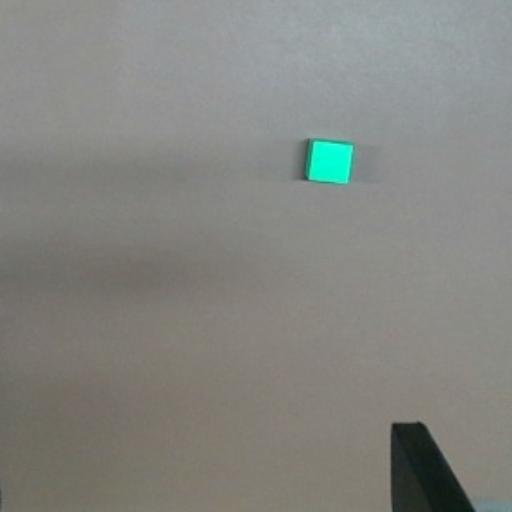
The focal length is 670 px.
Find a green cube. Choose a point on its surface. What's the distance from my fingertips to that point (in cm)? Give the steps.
Where the fingertips would meet: pixel (195, 435), depth ~ 16.4 cm
Green cube: pixel (329, 158), depth ~ 59.0 cm
Forward = object depth - fingertip depth = 59.0 - 16.4 = 42.6 cm
Right of the fingertips ~ 9.0 cm
Down from the fingertips ~ -8.9 cm
Distance = sqrt(forward**2 + right**2 + down**2) = sqrt(42.6**2 + 9.0**2 + (-8.9)**2) = 44.4 cm
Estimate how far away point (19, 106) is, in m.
0.62
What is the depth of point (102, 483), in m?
0.68
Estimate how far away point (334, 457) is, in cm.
66.9
